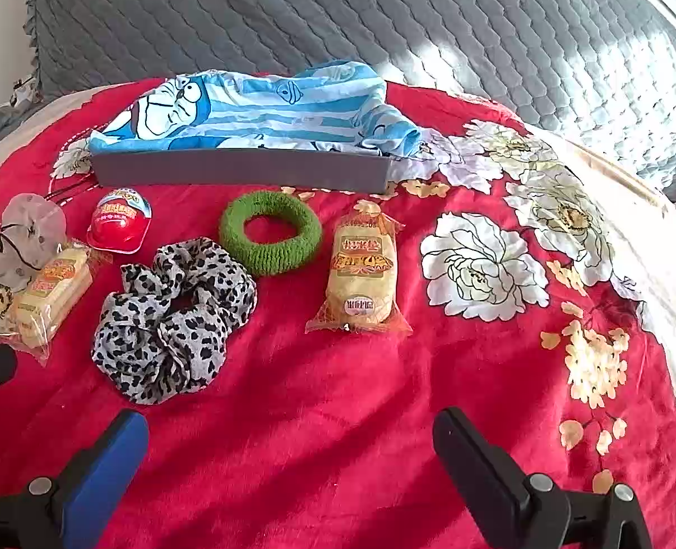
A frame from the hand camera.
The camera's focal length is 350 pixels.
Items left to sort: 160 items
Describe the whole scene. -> Several small items, including hair scrunchies, wrapped snacks and a red plastic egg, lie on a red cloth with a floral print. Behind them is a grey box with blue and white striped cartoon fabric in it, and a grey quilted cover fills the background. Dark gripper fingers reach in from the bottom of the view.
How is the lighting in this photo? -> It is bright, with strong light washing out parts of the right side.
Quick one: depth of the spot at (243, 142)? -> About 28.6cm.
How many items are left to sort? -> There are 160 items left to sort.
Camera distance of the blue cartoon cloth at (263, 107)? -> About 43.1cm.
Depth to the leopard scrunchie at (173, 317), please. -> About 15.9cm.
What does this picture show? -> It shows a gripper's view of hair accessories, packaged snacks and a box of fabric set out on a red floral cloth.
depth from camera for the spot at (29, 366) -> About 15.1cm.
